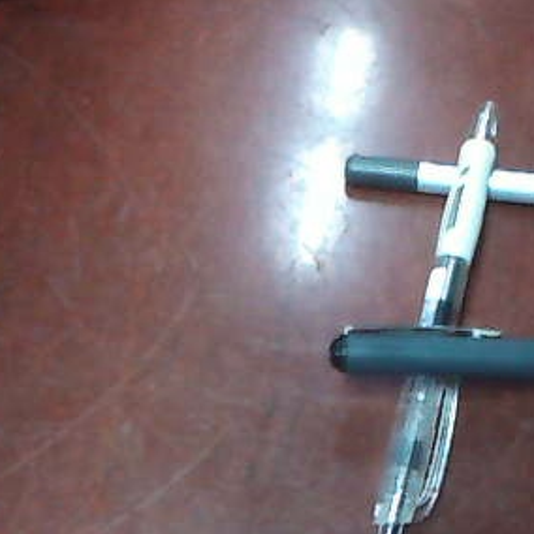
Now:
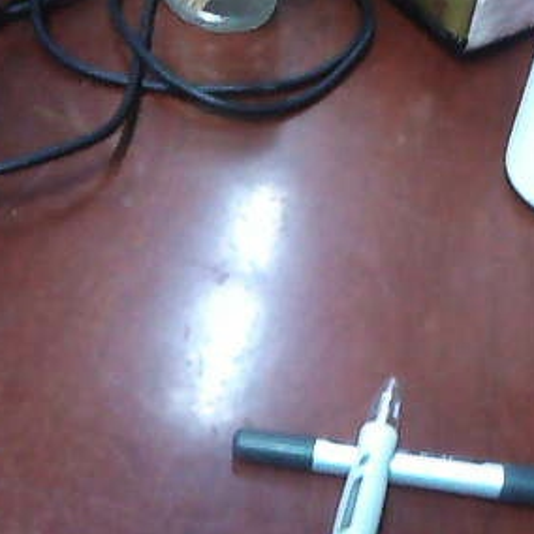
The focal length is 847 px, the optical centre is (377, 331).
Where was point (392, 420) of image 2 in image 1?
[490, 137]
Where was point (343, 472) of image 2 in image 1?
[446, 191]
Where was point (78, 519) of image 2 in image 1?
[217, 235]
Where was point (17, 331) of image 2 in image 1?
[146, 83]
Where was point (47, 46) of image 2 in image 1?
out of view
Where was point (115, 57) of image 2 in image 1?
out of view
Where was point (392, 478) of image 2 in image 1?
[491, 193]
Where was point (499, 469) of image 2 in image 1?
out of view
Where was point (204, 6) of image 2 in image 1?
out of view
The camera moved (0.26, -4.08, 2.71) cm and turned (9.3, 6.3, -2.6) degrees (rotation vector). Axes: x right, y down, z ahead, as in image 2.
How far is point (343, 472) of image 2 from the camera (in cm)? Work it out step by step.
Same point in image 1: (446, 191)
Lens distortion: small
Corrected for the turn = (446, 191) rotated by (-9.3, -6.3, 2.6) degrees = (355, 331)
Parallax in y = 331 - 472 = -141 px
Pixels from centre = 331 - 331 = 0 px
Depth = (focal length × move down - pixels from centre × move ahead) / parallax = (847 × (-4.08) - 0 × 2.71) / (-141) = (-3455.76 - 0) / (-141) = -3455.76 / (-141) = 24.5 cm
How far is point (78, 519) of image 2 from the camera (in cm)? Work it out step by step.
Same point in image 1: (217, 235)
Lens distortion: small
Corrected for the turn = (217, 235) rotated by (-9.3, -6.3, 2.6) degrees = (121, 363)
Parallax in y = 363 - 519 = -156 px
Pixels from centre = 363 - 331 = 32 px
Depth = (focal length × move down - pixels from centre × move ahead) / parallax = (847 × (-4.08) - 32 × 2.71) / (-156) = (-3455.76 - 86.72) / (-156) = -3542.48 / (-156) = 22.7 cm
